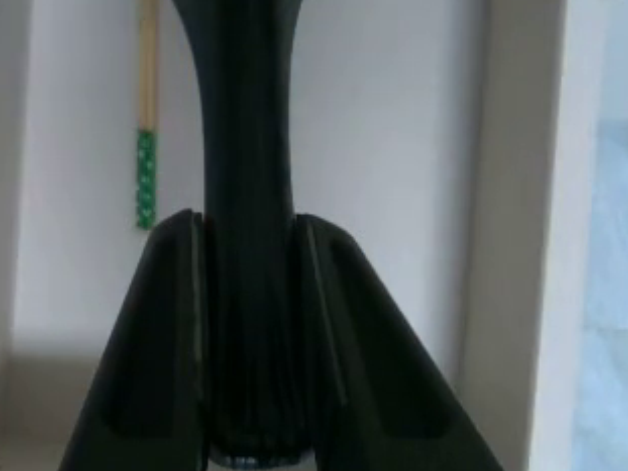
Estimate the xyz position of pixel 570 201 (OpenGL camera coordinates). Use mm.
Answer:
(128, 17, -363)

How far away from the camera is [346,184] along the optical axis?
487 mm

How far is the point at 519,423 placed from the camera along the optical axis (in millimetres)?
378

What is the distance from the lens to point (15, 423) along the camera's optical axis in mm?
479

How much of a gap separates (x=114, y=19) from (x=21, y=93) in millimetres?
88

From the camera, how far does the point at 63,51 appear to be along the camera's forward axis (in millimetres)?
467

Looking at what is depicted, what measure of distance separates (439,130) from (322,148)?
0.271 feet

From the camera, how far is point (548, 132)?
1.215 feet

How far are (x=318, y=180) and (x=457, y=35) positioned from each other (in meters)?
0.140

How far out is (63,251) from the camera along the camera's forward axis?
0.478 meters

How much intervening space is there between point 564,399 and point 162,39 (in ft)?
1.148

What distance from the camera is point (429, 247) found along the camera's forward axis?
0.493 m

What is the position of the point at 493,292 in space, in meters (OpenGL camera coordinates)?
(0.110, -0.036, -0.440)

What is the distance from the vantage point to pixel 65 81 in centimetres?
46.9

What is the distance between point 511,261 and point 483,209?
0.064 meters

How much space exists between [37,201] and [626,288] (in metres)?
0.708

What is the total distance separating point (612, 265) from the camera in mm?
867

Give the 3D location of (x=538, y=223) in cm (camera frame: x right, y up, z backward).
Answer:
(11.7, 0.6, -37.7)
